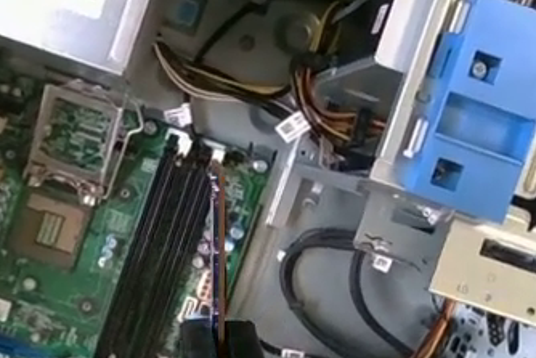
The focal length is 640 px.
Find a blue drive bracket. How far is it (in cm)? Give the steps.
Location: (491, 71)
Edge pixels: (446, 205), (516, 3)
Apparent size = √((516 - 446)² + (205 - 3)²) = 214 px
Real size ≈ 8.1 cm
Distance from the camera = focal length · real size / apparent size = 640 · 8.1 / 214 = 24.2 cm
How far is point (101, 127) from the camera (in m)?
0.391
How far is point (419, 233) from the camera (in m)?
0.355
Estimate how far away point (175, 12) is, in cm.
39.7
